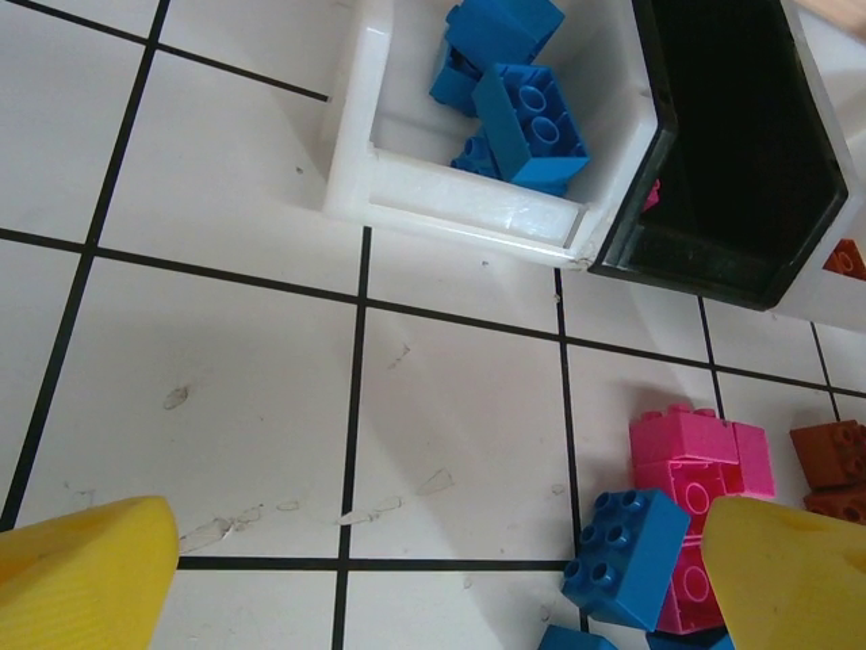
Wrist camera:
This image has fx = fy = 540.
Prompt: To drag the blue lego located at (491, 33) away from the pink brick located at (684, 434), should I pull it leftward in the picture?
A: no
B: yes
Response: B

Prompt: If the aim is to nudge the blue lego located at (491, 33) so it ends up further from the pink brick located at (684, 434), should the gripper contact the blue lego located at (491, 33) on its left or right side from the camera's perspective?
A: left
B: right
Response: B

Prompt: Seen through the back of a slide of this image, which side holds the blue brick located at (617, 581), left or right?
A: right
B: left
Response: B

